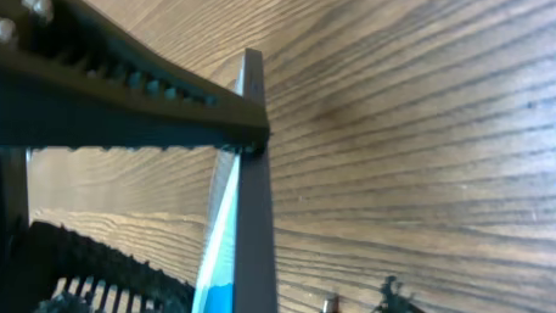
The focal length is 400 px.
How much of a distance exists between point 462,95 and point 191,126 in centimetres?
13.4

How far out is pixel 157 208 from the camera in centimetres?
37.4

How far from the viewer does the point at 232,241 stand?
0.08m

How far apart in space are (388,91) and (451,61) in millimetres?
31

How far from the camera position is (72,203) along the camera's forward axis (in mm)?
579

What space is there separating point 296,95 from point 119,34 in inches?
6.22

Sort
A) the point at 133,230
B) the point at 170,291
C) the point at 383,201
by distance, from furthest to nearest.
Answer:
the point at 133,230 → the point at 383,201 → the point at 170,291

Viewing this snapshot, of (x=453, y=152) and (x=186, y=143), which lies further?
(x=453, y=152)

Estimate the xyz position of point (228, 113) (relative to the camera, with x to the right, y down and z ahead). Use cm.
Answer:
(-1.2, -1.0, 9.7)

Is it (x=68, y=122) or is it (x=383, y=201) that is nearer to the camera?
(x=68, y=122)

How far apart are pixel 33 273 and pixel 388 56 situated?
0.605ft

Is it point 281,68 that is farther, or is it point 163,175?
point 163,175

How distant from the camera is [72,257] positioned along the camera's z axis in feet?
0.48

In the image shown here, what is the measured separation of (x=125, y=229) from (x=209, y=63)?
22.1 centimetres

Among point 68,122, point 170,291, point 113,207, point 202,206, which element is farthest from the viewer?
point 113,207

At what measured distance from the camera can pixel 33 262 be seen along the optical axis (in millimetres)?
138

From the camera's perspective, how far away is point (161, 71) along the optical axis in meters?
0.10

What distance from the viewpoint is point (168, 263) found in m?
0.35

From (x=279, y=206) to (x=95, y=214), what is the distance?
0.35 m

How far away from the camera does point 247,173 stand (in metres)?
0.09

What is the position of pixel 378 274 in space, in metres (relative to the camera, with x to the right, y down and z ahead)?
(0.050, 0.059, 0.201)

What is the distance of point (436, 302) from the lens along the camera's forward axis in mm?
180

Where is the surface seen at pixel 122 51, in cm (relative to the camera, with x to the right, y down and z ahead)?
(-4.0, -2.7, 9.8)
